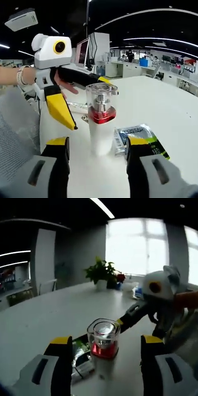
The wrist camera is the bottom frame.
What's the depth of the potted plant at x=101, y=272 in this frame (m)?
It's 0.90 metres away.

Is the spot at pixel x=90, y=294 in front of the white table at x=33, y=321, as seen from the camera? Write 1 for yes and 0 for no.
0

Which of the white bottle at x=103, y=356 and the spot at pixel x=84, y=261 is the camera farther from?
The spot at pixel x=84, y=261 is farther.

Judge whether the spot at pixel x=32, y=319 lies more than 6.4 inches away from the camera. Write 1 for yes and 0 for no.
1

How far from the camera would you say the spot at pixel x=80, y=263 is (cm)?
Its depth is about 248 centimetres.

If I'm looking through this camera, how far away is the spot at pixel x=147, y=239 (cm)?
The depth is 158 centimetres.

